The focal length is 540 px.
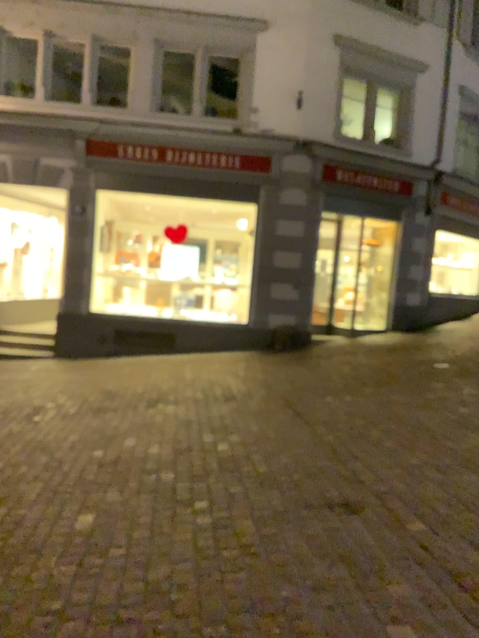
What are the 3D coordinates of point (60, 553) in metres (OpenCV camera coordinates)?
(-0.85, 1.15, 2.54)

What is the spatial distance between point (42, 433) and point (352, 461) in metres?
2.67

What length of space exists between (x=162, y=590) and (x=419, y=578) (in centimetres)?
106

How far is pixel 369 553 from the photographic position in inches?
96.0

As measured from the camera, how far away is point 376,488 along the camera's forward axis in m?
3.19

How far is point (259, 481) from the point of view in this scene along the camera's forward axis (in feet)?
11.0

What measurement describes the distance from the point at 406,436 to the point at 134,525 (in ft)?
7.55

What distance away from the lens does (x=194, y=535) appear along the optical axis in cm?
267

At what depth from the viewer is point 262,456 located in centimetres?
383

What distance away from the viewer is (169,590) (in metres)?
2.20

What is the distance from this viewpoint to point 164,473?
3.57 meters

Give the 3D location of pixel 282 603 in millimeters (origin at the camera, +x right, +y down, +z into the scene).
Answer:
(168, 1132, 2084)

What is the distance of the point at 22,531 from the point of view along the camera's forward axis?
2795mm

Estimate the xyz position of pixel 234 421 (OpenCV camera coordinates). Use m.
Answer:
(-0.04, 0.98, 4.82)

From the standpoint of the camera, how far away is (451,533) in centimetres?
261
